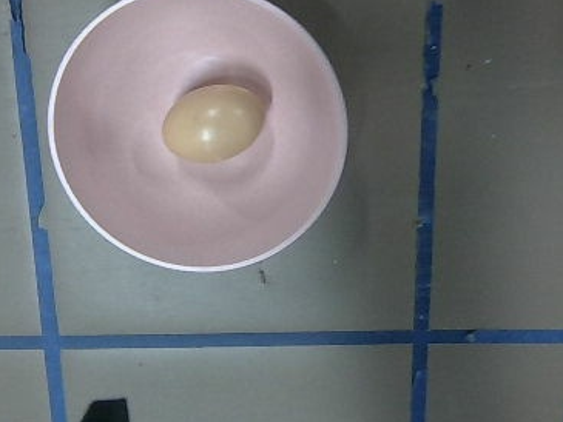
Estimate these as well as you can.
If I add a logo on one half, which half makes it overlap the part of the pink bowl @ (170,40), right or left? -> left
Were the egg @ (215,122) dragged directly away from the gripper, would it drift right or left in this view? -> left
If the robot grabbed at the view's centre and missed the pink bowl @ (170,40), on which side of the pink bowl @ (170,40) did that attempt land, left or right? -> right
